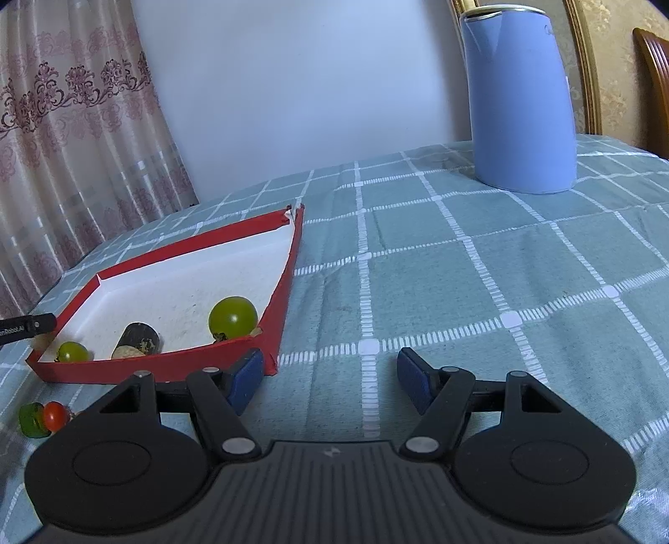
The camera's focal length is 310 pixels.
Quick one: point x=233, y=271 or point x=184, y=185, which is farther out from the camera?
a: point x=184, y=185 b: point x=233, y=271
Answer: a: point x=184, y=185
So is point x=271, y=287 further from the camera than 16 cm, would you say?
a: No b: Yes
Answer: b: Yes
Which is the more faraway one, point x=563, y=197 or point x=394, y=161?
a: point x=563, y=197 b: point x=394, y=161
Answer: b: point x=394, y=161
Point x=259, y=290 further away than point x=217, y=53?
a: No b: Yes
Answer: a: No
